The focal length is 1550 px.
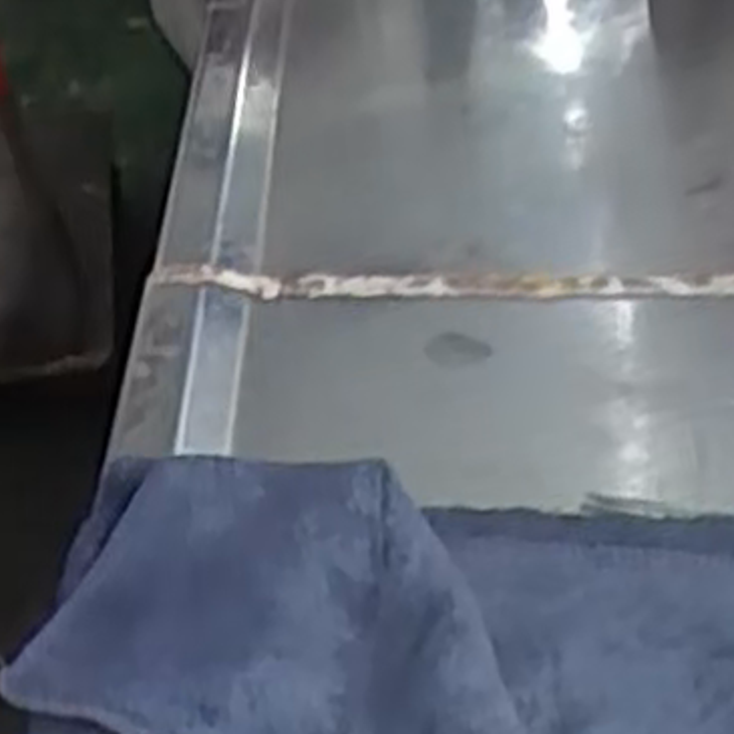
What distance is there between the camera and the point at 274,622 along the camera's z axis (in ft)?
1.376

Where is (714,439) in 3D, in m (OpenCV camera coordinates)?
(0.123, 0.026, 0.566)

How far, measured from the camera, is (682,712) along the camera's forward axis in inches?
17.36

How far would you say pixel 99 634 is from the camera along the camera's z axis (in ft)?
1.469

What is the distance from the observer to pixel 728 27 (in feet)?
2.824

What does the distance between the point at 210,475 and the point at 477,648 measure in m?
0.108

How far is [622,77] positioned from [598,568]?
375mm

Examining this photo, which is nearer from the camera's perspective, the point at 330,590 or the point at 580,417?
the point at 330,590

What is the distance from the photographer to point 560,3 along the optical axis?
88.3cm

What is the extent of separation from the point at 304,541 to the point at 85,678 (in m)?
0.073

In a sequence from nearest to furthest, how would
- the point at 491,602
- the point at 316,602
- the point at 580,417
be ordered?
the point at 316,602, the point at 491,602, the point at 580,417

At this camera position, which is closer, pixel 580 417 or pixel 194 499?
pixel 194 499

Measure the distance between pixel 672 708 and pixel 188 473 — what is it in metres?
0.164

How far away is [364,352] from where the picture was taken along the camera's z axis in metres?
0.619

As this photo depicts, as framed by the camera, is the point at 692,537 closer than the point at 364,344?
Yes

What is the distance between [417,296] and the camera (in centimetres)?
64.0

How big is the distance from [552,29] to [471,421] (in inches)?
13.83

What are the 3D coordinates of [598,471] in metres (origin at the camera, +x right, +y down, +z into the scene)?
(0.080, 0.037, 0.549)

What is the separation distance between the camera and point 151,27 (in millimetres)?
2499

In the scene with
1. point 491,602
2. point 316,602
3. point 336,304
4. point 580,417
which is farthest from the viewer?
point 336,304

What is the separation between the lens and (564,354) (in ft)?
1.994

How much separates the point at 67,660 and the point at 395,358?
21.9cm

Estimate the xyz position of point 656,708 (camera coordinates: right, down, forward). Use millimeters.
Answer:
(81, 96, 443)
